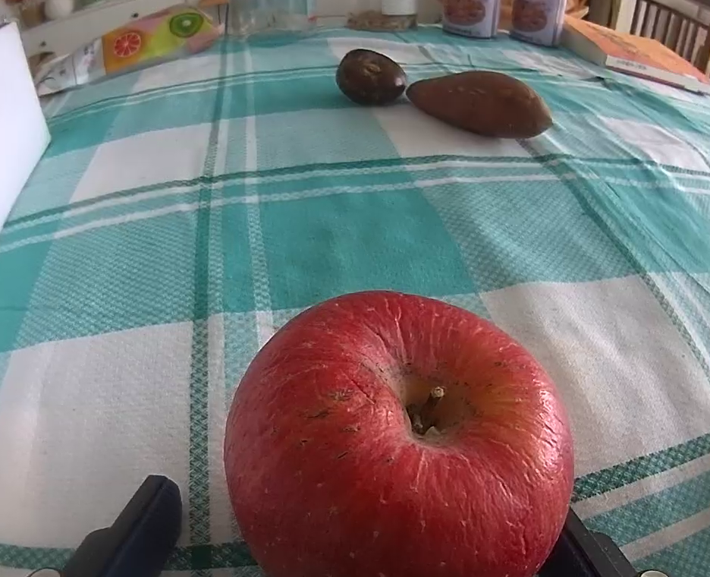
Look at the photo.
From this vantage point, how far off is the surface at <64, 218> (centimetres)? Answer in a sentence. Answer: The photo places the surface at <64, 218> at a depth of 20.2 centimeters.
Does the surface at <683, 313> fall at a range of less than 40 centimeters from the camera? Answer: Yes
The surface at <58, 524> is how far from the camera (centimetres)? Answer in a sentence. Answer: The photo places the surface at <58, 524> at a depth of 9.8 centimeters.
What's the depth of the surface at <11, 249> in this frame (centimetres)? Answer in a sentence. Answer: The range from the camera to the surface at <11, 249> is 18.7 centimeters.
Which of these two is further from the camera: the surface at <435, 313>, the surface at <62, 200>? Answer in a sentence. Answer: Between the surface at <435, 313> and the surface at <62, 200>, the one lying at greater depth is the surface at <62, 200>.
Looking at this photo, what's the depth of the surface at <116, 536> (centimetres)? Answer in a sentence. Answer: The surface at <116, 536> appears at a camera distance of 7.4 centimeters.
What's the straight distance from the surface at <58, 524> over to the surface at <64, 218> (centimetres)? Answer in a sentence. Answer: The surface at <58, 524> and the surface at <64, 218> sit about 15.9 centimeters from each other.
